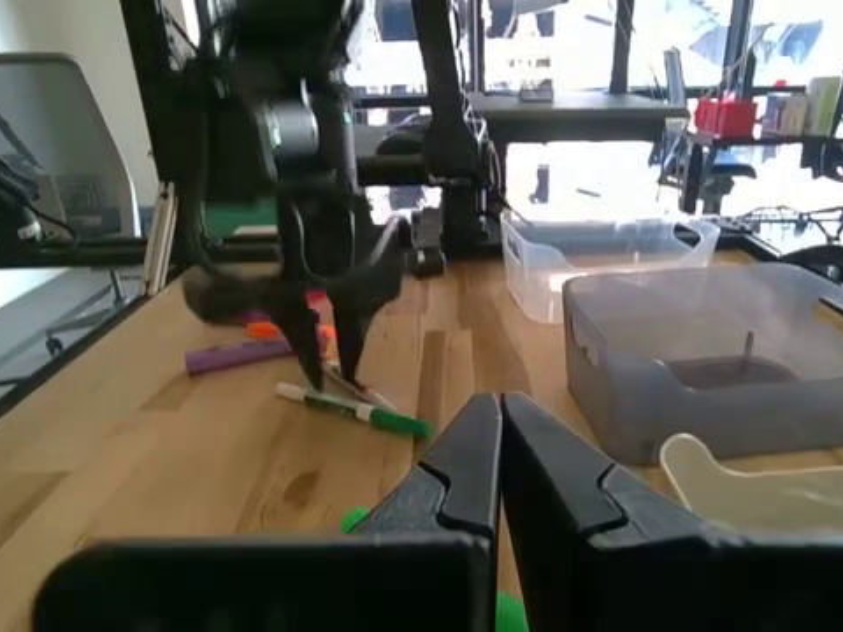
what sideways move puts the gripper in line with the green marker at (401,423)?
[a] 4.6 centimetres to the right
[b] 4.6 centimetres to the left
b
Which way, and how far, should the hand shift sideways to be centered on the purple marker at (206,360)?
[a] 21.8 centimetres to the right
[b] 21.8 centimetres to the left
b
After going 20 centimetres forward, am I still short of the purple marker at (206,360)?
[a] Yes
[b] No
a
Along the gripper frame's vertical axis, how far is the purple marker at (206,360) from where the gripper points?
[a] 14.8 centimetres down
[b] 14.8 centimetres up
a
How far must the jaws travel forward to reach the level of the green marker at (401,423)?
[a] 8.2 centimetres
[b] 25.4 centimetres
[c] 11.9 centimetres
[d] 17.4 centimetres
b
